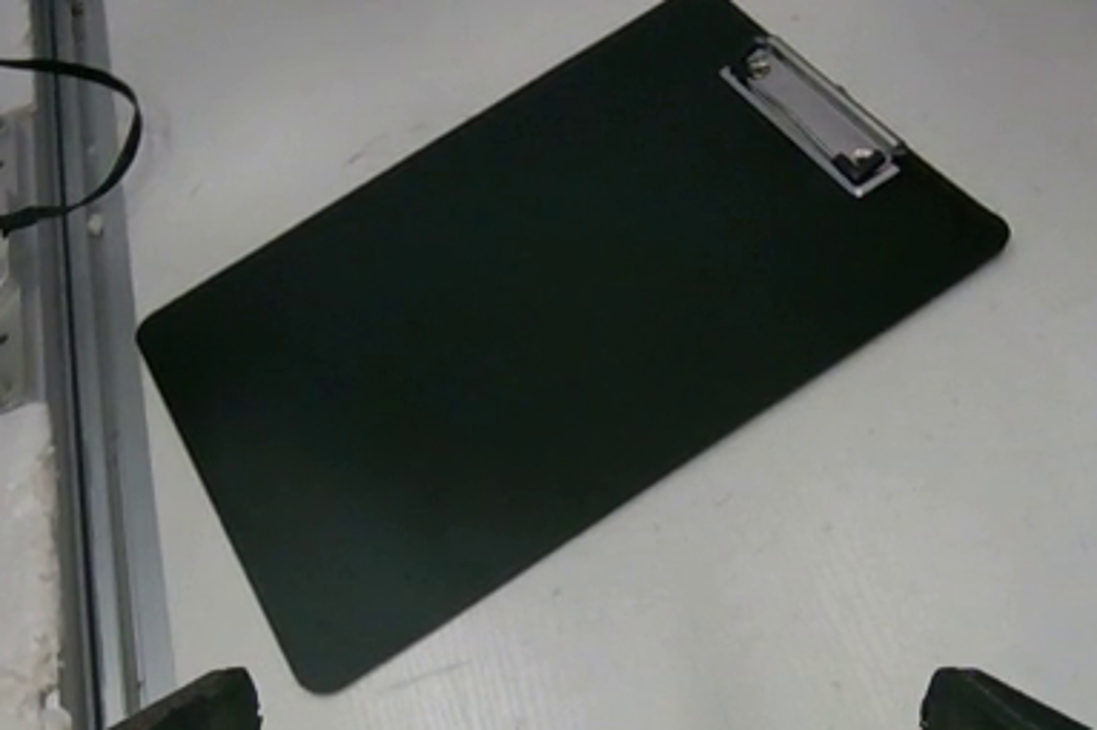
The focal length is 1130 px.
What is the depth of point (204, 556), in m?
0.432
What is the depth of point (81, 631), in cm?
42.8
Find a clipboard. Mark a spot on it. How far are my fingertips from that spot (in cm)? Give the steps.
Where the fingertips would meet: pixel (586, 700), depth: about 14.9 cm
Clipboard: pixel (562, 302), depth: about 45.0 cm
Ahead = object depth - fingertip depth = 45.0 - 14.9 = 30.1 cm
Right of the fingertips: about -1.4 cm
Down from the fingertips: about -11.2 cm
Straight-line distance = sqrt(ahead^2 + right^2 + down^2) = sqrt(30.1^2 + (-1.4)^2 + (-11.2)^2) = 32.1 cm
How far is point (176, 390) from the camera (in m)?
0.474
